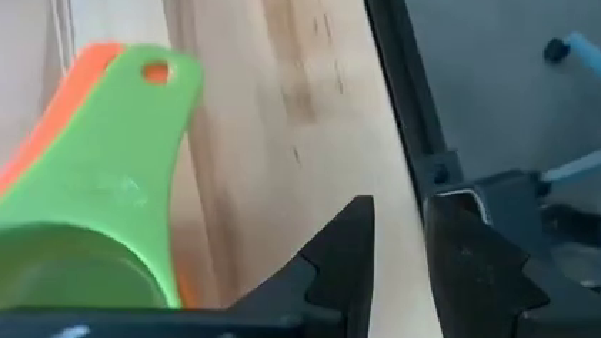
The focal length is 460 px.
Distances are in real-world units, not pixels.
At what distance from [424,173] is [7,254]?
160 mm

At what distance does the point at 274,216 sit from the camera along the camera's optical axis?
20.6 cm

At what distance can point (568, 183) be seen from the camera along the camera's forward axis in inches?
43.68

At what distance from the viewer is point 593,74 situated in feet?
3.916

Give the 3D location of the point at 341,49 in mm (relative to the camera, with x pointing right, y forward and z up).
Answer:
(21, 222, 59)

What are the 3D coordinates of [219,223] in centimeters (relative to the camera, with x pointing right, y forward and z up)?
(-3.3, 20.3, -2.2)

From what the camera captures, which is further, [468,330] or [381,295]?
[381,295]

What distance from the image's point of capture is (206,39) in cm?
21.4

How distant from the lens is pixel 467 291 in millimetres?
74

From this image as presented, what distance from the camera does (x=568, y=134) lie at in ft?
3.778

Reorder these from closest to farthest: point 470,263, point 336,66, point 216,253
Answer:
point 470,263 → point 216,253 → point 336,66

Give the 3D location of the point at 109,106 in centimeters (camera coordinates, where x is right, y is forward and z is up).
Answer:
(-6.0, 15.5, 2.0)

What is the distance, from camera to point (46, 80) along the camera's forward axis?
20.2 centimetres

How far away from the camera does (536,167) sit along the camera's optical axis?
112.5 centimetres

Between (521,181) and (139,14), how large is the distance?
0.582 ft

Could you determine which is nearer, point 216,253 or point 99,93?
point 99,93

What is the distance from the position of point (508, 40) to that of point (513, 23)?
0.186 ft

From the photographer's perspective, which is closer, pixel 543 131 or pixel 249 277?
pixel 249 277

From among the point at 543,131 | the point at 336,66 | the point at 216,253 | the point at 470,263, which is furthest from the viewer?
the point at 543,131

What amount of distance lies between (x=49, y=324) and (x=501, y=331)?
53 mm

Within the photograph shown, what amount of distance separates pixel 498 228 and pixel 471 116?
1.041 m

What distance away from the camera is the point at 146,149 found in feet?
0.499

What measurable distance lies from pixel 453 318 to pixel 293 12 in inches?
6.92
